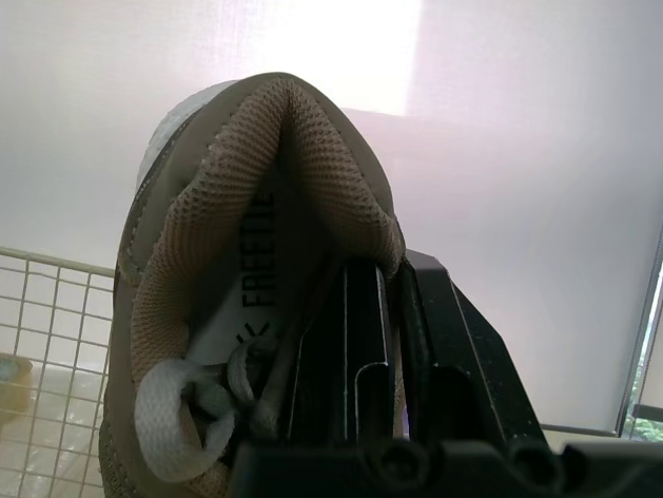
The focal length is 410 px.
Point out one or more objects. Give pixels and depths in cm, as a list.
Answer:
- large tan shoe [222, 206]: 7.4 cm

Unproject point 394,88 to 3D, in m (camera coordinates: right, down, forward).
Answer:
(0.092, -0.234, 0.597)

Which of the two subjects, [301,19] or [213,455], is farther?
[301,19]

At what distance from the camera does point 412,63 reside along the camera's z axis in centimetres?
59.2

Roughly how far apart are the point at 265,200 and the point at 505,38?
2.082 feet

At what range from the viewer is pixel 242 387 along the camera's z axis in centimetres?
7.8

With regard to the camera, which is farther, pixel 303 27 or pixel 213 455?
pixel 303 27

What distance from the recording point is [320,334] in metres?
0.069

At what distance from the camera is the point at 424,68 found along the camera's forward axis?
1.946 feet

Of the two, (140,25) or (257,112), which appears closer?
(257,112)

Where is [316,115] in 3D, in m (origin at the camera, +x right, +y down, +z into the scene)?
(-0.003, -0.024, 0.074)

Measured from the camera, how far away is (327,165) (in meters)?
0.075

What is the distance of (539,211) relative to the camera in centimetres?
63.4

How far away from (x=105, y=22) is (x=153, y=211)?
25.02 inches

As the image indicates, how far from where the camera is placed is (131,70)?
1.884ft

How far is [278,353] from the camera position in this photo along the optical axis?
8.2 cm

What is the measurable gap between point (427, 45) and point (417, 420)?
2.057 feet

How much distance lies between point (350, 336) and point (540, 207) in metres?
0.656
